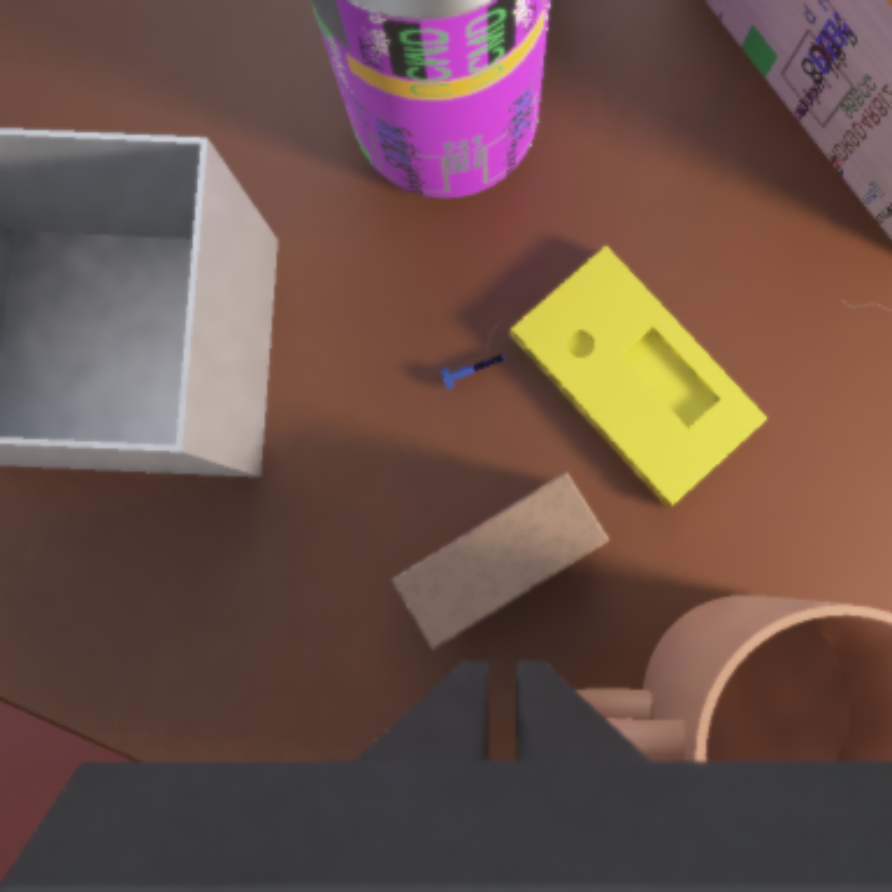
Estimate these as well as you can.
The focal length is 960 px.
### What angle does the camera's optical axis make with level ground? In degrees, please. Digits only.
83

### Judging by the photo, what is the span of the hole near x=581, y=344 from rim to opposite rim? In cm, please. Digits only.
1.0

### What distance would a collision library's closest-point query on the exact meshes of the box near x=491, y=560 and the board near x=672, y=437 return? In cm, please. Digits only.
2.2

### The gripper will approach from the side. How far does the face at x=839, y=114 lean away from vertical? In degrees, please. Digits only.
0

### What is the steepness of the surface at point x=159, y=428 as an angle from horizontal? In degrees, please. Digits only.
0

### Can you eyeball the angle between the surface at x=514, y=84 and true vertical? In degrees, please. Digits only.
0

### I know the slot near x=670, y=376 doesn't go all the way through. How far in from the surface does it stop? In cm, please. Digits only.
0.6

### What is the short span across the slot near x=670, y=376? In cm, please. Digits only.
1.5

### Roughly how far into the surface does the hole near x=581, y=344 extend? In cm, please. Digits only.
0.3

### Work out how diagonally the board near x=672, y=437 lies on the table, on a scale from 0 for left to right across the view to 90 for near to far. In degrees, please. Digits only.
48

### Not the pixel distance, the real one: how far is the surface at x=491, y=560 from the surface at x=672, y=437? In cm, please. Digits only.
8.0

